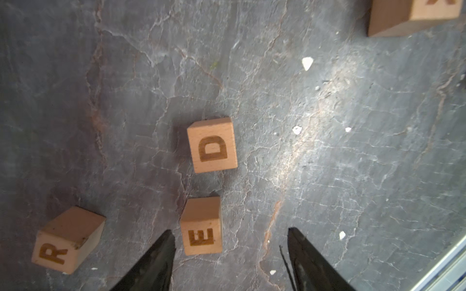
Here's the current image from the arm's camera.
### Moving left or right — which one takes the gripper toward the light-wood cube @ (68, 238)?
left

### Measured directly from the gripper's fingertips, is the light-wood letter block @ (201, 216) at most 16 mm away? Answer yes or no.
no

